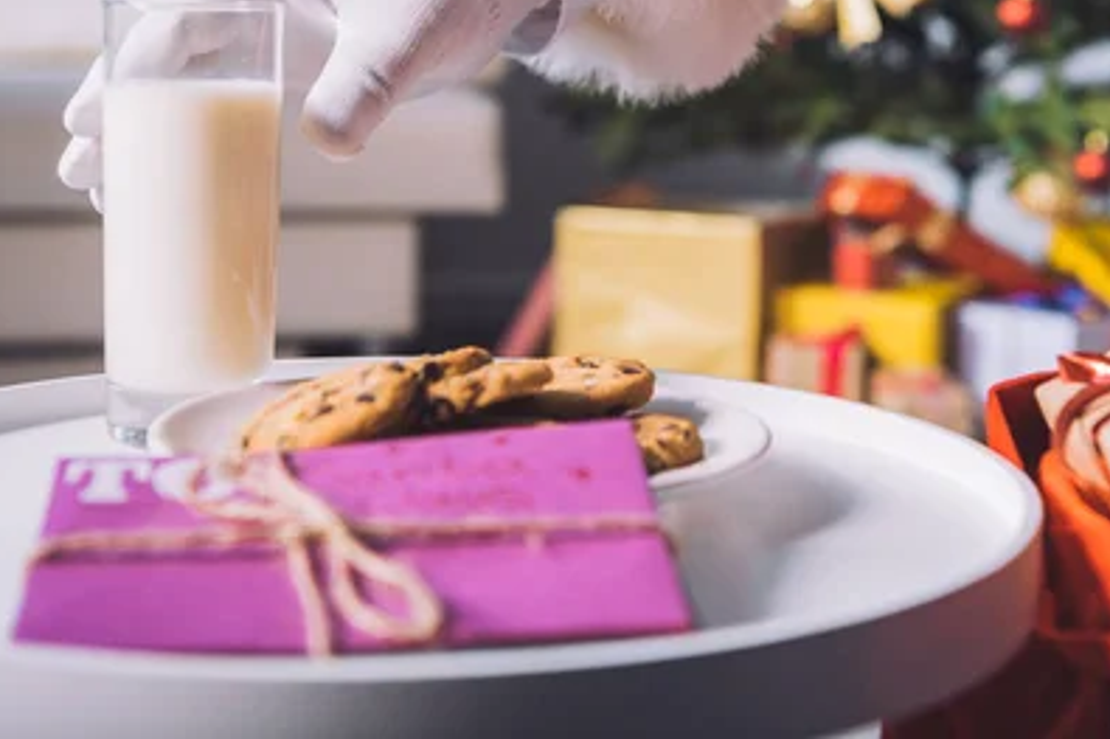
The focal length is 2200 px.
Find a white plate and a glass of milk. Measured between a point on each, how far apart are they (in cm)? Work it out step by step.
White plate: at (243, 403), depth ≈ 62.6 cm
Glass of milk: at (186, 200), depth ≈ 67.6 cm
Gap across the image ≈ 6.3 cm
Depth gap = 67.6 - 62.6 = 5.0 cm
Distance = sqrt(gap across the image^2 + depth gap^2) = sqrt(6.3^2 + 5.0^2) = 8.0 cm
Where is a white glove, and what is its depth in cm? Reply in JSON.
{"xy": [347, 26], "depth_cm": 70.5}
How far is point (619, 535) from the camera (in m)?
0.514
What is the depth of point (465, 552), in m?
0.504
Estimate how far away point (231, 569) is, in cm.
49.5
